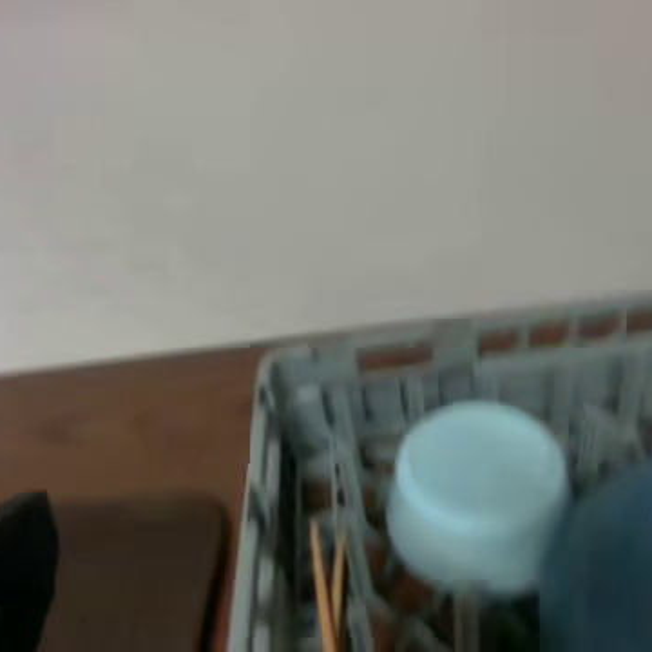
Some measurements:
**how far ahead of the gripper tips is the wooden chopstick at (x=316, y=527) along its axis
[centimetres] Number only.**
23.0

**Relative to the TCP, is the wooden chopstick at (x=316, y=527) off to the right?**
no

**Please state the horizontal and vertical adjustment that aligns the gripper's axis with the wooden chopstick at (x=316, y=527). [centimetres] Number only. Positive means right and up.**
-3.1, -21.8

